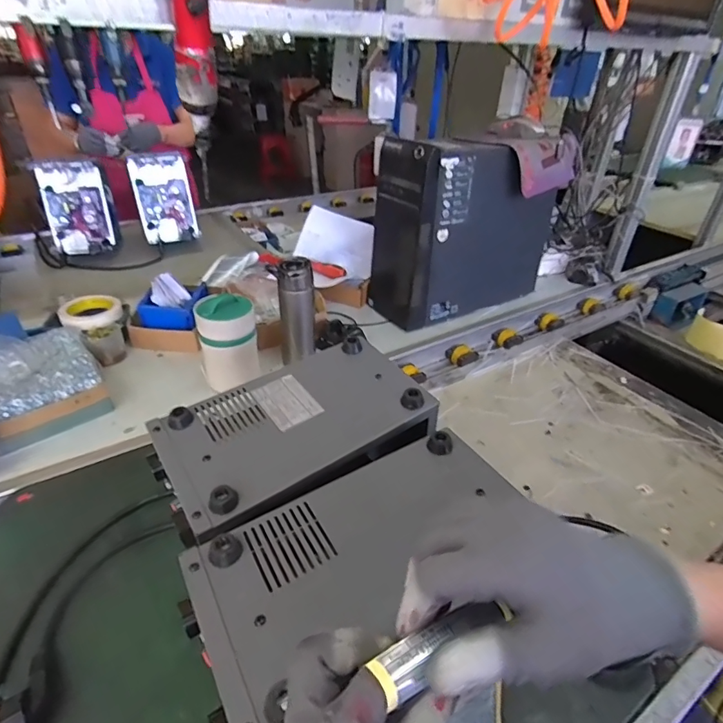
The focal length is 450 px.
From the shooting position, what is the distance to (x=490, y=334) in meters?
1.098

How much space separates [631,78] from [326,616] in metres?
1.487

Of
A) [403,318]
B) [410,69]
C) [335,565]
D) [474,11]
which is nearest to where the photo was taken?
[335,565]

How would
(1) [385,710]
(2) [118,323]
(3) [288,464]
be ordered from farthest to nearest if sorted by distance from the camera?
1. (2) [118,323]
2. (3) [288,464]
3. (1) [385,710]

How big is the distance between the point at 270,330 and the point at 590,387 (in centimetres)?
71.1

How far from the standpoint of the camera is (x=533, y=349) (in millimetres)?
1114

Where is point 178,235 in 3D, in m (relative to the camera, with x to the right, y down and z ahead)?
(-0.567, -0.391, 1.404)

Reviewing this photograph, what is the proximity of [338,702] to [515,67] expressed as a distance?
1.657 meters

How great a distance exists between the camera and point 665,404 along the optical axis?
3.161 ft

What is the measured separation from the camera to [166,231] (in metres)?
1.388

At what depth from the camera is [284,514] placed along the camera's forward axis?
0.391m

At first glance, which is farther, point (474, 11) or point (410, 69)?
point (410, 69)

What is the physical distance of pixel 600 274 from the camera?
4.169 feet

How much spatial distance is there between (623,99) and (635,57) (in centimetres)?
14.3

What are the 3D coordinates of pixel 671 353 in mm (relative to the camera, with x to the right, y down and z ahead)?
(864, -22, 1261)

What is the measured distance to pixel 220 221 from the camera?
172.8 centimetres

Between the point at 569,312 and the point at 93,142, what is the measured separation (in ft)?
5.233

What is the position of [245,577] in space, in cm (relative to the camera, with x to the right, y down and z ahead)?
(-8.8, 16.5, 34.5)

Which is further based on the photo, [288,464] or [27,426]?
[27,426]

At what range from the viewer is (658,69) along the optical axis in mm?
1127

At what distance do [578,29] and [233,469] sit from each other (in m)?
0.909

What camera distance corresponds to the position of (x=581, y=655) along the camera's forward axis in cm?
20.0

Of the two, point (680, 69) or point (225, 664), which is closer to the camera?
point (225, 664)
